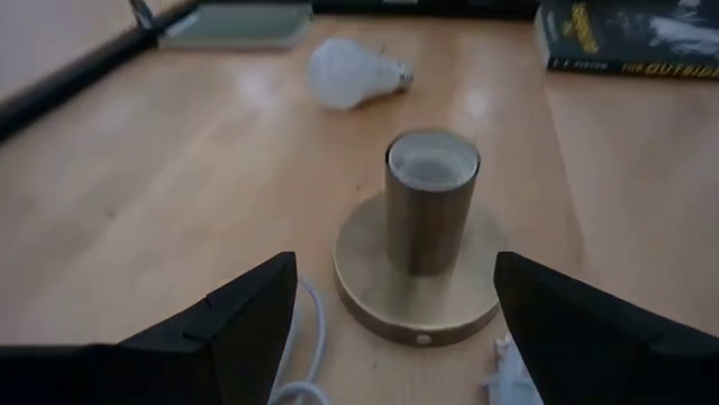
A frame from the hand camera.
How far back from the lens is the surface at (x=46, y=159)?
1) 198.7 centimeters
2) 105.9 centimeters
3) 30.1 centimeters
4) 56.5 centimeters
3
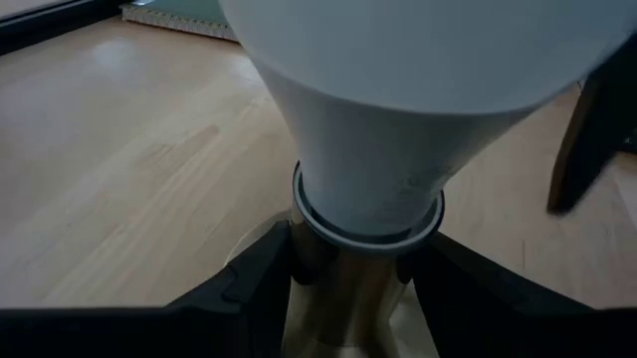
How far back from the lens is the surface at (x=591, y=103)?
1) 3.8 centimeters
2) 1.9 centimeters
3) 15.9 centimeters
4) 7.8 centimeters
4
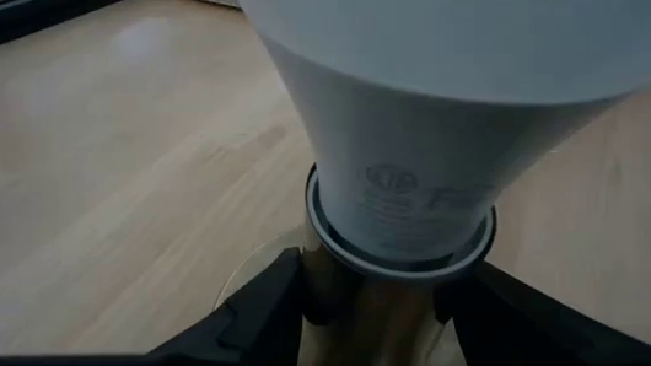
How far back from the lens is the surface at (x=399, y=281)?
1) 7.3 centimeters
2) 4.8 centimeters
1
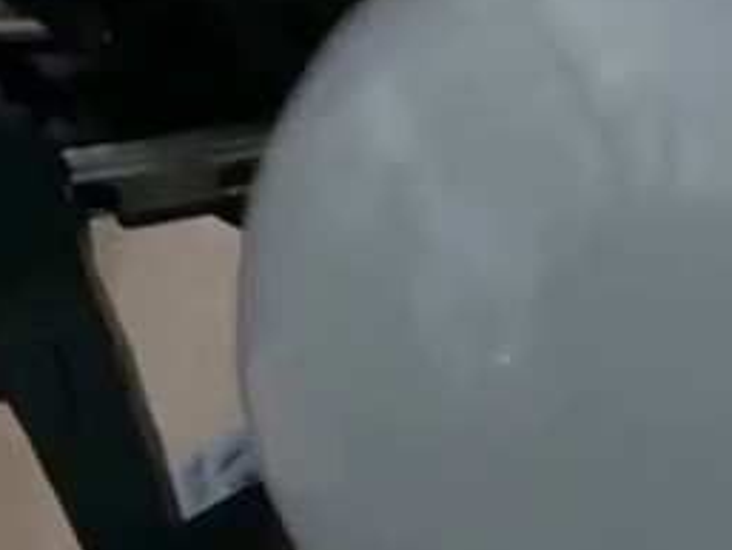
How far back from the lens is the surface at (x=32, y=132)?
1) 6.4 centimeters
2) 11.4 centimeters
2
